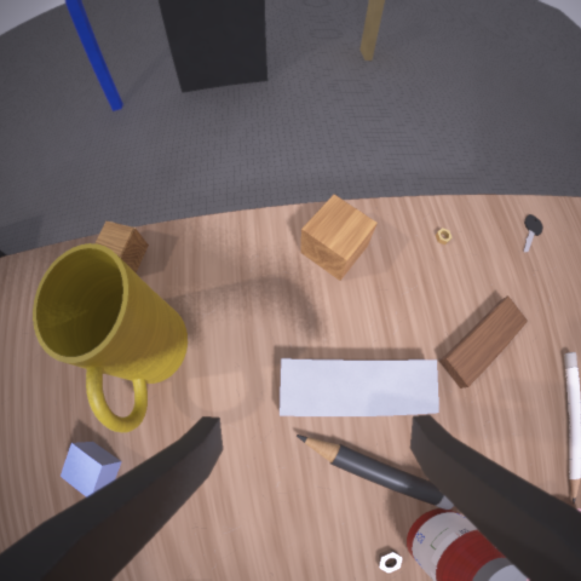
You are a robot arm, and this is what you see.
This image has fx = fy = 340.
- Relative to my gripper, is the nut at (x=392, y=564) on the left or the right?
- right
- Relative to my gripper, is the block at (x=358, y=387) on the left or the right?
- right
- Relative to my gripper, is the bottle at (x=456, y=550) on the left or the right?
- right
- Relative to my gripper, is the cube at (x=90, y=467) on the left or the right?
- left
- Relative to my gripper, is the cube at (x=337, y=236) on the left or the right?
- right
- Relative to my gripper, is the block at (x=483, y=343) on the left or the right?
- right
